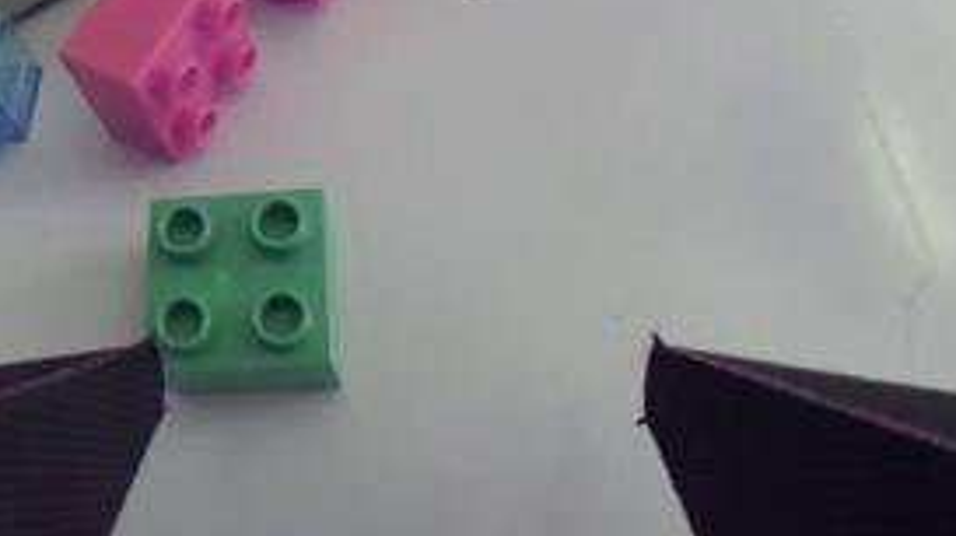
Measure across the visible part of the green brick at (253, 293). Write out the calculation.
Real size ~ 3.1 cm
Edges: (146, 302), (328, 288)
Apparent size = sqrt((328 - 146)**2 + (302 - 288)**2) = 183 px
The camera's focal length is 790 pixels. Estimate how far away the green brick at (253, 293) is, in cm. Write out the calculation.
Distance from the camera = focal length * real size / apparent size = 790 * 3.1 / 183 = 13.4 cm
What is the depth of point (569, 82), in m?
0.17
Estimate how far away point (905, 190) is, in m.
0.15
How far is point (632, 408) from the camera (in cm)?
13.6
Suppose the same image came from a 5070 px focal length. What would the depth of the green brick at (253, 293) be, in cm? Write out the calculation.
Distance from the camera = focal length * real size / apparent size = 5070 * 3.1 / 183 = 85.9 cm
